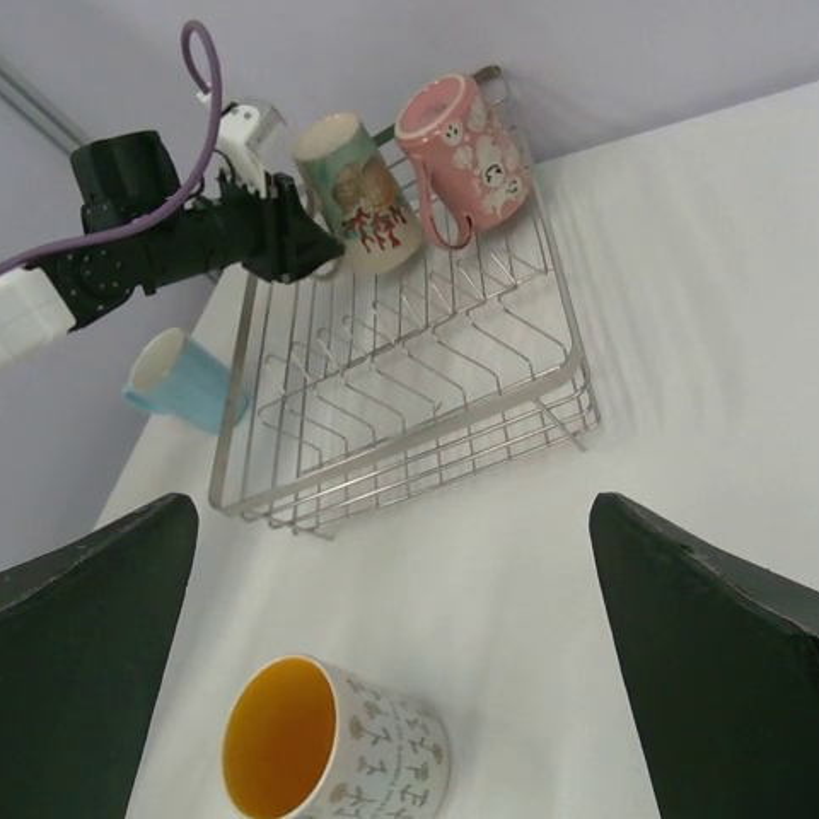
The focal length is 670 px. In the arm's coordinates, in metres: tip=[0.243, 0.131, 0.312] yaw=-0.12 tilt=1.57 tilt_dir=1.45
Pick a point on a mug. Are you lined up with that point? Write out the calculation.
Mug: at (348, 732)
Spot straight below the gripper: (712, 769)
Error right in the picture ≈ -0.154 m
Error up in the picture ≈ 0.016 m
Picture right, in the arm's axes = (cos(yaw), sin(yaw)) = (cos(-0.12), sin(-0.12)) = (0.993, -0.120)
Picture up, in the arm's axes = (-sin(yaw), cos(yaw)) = (0.120, 0.993)
Move = error right × picture right + error up × picture up = -0.154 × (0.993, -0.120) + 0.016 × (0.120, 0.993) = (-0.151, 0.034) m
New position = tip + move = (0.243, 0.131) + (-0.151, 0.034) = (0.092, 0.165) m
Distance to move = √((-0.151)² + 0.034²) = 0.155 m
Lined up (within 0.02 m)? 0.155 ≥ 0.02, so no
